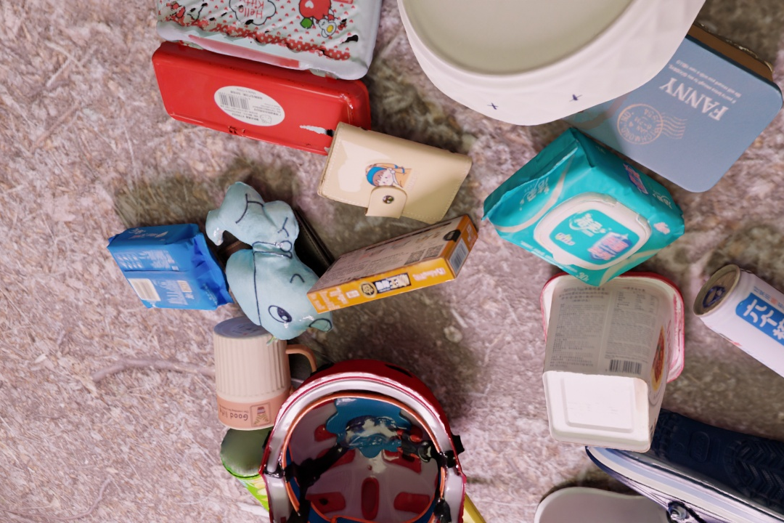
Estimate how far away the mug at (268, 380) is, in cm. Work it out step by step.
Edges: (245, 317), (245, 430)
Actual span ≈ 12.7 cm
Span in the image = 430 − 317 = 113 px
Focal length ≈ 670 px
Depth = focal length × actual span ÷ span in the image = 670 × 12.7 ÷ 113 = 75.3 cm
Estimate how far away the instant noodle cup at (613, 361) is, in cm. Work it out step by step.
Edges: (628, 272), (628, 451)
Actual span ≈ 14.7 cm
Span in the image = 451 − 272 = 179 px
Depth = focal length × actual span ÷ span in the image = 670 × 14.7 ÷ 179 = 55.0 cm
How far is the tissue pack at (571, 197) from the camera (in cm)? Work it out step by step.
Edges: (517, 170), (649, 258)
Actual span ≈ 11.9 cm
Span in the image = √((649 − 517)² + (258 − 170)²) = 159 px
Depth = focal length × actual span ÷ span in the image = 670 × 11.9 ÷ 159 = 50.1 cm
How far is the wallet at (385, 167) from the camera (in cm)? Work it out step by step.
Edges: (326, 160), (456, 195)
Actual span ≈ 11.5 cm
Span in the image = √((456 − 326)² + (195 − 160)²) = 135 px
Depth = focal length × actual span ÷ span in the image = 670 × 11.5 ÷ 135 = 57.1 cm
